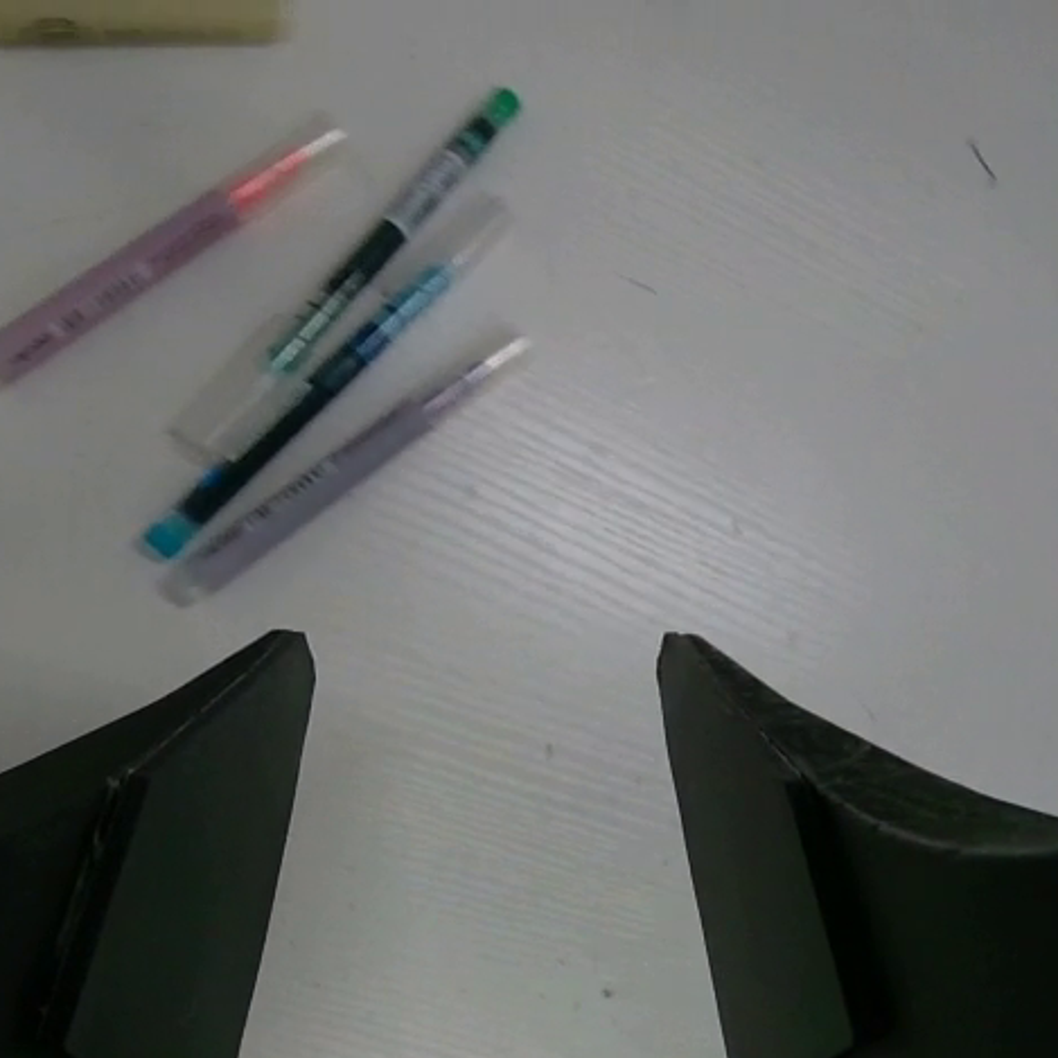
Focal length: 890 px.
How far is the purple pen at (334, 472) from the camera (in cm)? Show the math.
True size ≈ 11.8 cm
Edge pixels: (170, 597), (502, 345)
Size in the image = √((502 - 170)² + (597 - 345)²) = 417 px
Depth = focal length · true size / size in the image = 890 · 11.8 / 417 = 25.2 cm
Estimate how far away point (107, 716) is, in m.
0.225
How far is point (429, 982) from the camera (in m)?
0.243
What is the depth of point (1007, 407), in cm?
31.9
